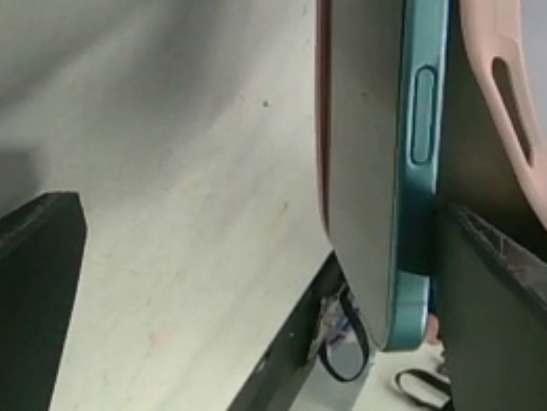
Order point (495, 250) and point (353, 217) by distance to the camera: which is closest? Use a full sentence.

Between point (495, 250) and point (353, 217), the lens is nearest to point (495, 250).

Looking at this photo, is point (61, 19) farther from the camera than point (15, 292)? Return a boolean.

True

Estimate the camera's range to point (470, 349). (in inches) Tell me briefly.

Point (470, 349) is at a depth of 4.8 inches.

